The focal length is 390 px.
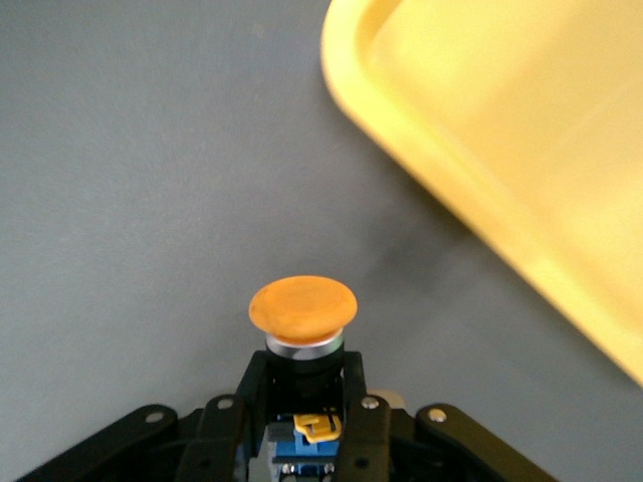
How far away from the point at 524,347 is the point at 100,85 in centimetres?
30.8

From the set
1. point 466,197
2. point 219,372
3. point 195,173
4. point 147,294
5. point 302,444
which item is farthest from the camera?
point 219,372

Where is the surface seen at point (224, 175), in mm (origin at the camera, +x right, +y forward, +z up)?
(-57, 221, 38)

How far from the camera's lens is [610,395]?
287 mm

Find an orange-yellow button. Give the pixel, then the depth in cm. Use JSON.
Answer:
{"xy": [301, 306], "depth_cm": 13.6}

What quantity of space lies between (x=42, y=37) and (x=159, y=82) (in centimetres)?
5.8

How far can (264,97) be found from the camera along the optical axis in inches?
8.06

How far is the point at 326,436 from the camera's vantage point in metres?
0.136

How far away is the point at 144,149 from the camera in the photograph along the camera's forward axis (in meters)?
0.214

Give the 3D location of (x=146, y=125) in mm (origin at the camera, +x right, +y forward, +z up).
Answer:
(-96, 209, 64)

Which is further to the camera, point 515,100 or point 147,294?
point 147,294

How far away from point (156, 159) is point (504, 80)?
19.2cm

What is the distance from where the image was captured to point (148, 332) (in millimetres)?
261

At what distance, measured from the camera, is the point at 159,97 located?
204 millimetres

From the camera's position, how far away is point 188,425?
115mm

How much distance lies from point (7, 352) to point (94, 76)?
7.93 inches

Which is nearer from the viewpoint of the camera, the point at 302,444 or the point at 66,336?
the point at 302,444

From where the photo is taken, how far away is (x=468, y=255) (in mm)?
242
